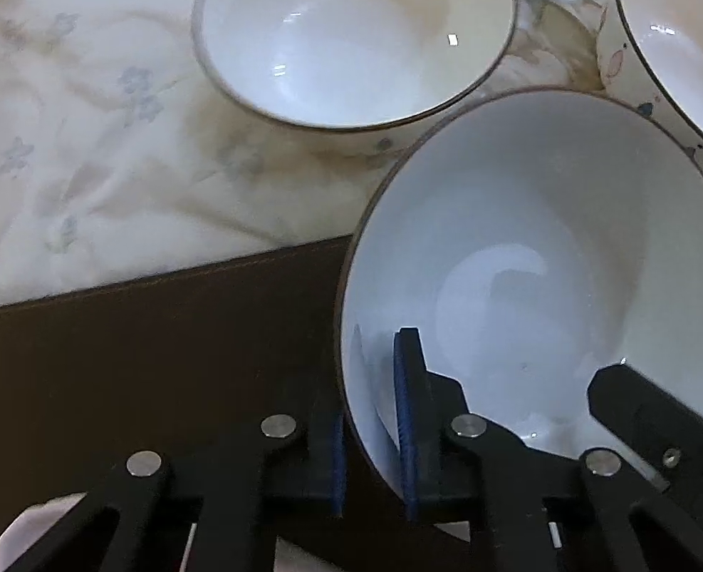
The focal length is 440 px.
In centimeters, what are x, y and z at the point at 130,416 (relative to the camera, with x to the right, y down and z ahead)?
(-9.5, 5.8, 16.7)

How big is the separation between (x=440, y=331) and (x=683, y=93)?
166 mm

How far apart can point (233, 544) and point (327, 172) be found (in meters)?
0.142

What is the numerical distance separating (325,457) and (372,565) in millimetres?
115

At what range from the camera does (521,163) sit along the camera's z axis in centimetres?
12.3

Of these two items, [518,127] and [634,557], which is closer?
[634,557]

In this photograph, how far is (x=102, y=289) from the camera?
6.77 inches

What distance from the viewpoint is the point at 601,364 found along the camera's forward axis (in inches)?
5.41

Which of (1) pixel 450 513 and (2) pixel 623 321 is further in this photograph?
(2) pixel 623 321

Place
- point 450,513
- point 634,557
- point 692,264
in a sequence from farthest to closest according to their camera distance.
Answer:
point 692,264 → point 450,513 → point 634,557

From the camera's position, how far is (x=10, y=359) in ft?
0.562

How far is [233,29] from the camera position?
0.456 feet

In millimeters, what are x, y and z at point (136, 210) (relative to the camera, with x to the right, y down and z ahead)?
(-94, -31, 174)

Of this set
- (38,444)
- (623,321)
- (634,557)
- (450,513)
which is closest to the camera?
(634,557)

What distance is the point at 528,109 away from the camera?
105 millimetres

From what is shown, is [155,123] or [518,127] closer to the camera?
[518,127]

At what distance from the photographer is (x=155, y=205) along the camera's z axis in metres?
0.173

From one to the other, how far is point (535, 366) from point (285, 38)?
17.1 cm

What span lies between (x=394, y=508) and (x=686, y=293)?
0.131 m

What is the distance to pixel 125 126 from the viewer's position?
17.6cm

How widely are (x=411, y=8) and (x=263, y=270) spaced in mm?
134

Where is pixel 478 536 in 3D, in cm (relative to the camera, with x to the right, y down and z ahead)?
(2.0, 4.2, 6.2)

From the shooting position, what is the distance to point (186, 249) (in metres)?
0.171
